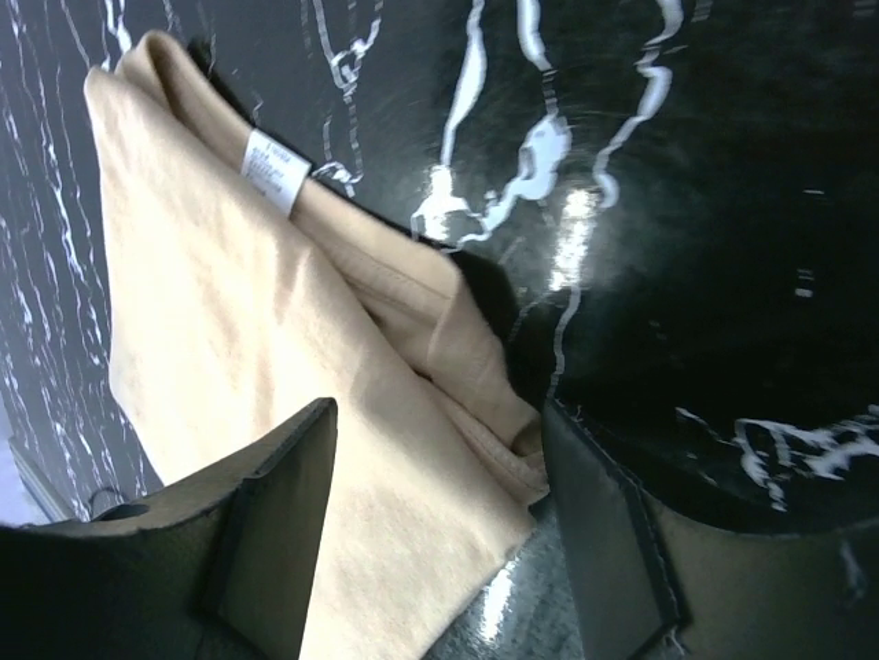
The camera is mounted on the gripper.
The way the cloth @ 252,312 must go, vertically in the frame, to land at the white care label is up.
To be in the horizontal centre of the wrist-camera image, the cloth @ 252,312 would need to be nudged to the right.
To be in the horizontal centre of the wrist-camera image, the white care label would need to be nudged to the right.
